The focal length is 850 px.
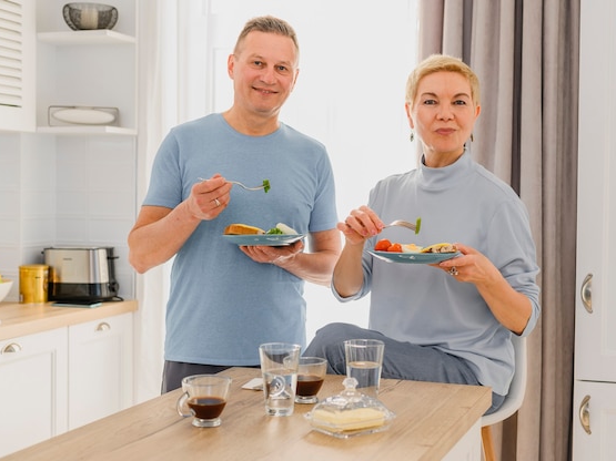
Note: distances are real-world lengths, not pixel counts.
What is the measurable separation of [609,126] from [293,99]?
4.77ft

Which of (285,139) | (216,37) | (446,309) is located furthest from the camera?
(216,37)

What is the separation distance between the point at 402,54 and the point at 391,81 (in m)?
0.12

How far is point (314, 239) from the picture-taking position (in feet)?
8.84

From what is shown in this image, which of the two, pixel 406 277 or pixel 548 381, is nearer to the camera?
pixel 406 277

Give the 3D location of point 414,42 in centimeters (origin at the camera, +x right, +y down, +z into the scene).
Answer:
(45, -79, 357)

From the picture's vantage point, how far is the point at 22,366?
10.8 ft

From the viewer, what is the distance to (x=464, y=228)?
2.16 metres

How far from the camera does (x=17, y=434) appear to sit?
3308 millimetres

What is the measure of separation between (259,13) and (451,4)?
97cm

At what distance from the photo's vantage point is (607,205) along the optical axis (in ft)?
9.41

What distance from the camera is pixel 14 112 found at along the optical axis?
12.2ft

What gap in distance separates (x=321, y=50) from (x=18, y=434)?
2.03 metres

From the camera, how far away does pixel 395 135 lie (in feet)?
12.0

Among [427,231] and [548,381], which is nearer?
[427,231]

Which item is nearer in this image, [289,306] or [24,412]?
[289,306]

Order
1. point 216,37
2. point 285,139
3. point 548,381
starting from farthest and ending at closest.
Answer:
point 216,37
point 548,381
point 285,139

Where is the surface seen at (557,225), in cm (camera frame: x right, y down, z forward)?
(95, -2, 323)

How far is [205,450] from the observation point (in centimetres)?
145

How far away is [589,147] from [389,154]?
0.98 meters

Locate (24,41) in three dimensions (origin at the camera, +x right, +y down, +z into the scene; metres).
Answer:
(-1.25, -0.84, 3.79)

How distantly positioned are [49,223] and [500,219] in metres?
2.59

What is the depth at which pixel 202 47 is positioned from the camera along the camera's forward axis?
12.9ft
